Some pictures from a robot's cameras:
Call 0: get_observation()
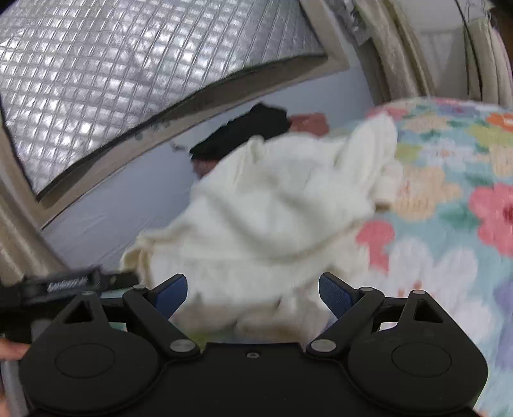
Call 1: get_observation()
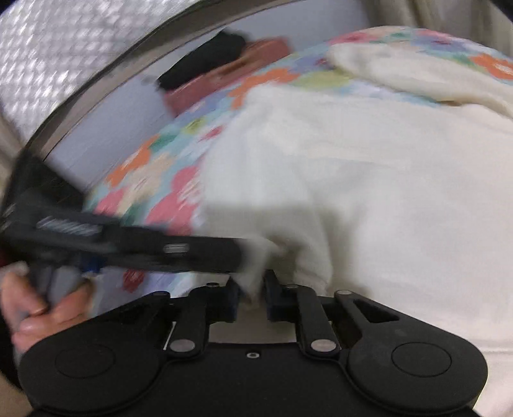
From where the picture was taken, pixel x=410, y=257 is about 12.6 centimetres away.
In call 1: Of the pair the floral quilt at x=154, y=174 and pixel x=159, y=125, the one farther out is pixel x=159, y=125.
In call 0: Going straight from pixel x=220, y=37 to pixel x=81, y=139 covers 64.5 centimetres.
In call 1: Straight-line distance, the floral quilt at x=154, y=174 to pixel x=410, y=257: 44.2 centimetres.
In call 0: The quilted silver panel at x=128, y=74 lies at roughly 63.5 centimetres from the camera.
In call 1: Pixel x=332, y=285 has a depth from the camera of 13.7 centimetres.
